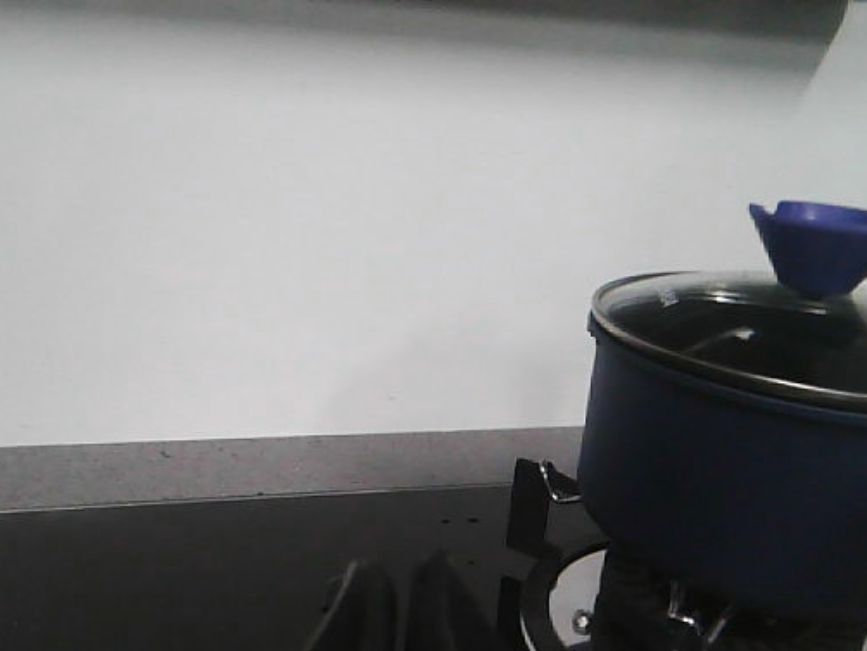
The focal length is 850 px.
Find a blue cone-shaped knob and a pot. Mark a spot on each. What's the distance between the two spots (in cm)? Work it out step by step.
Blue cone-shaped knob: pixel (824, 249), depth ~ 30.2 cm
Pot: pixel (771, 441), depth ~ 27.0 cm
Offset across the image ~ 7.3 cm
Depth offset = 30.2 - 27.0 = 3.2 cm
Total distance = sqrt(offset across the image**2 + depth offset**2) = sqrt(7.3**2 + 3.2**2) = 8.0 cm
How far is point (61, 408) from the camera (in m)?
0.535
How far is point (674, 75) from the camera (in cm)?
57.2
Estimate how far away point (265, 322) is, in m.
0.553
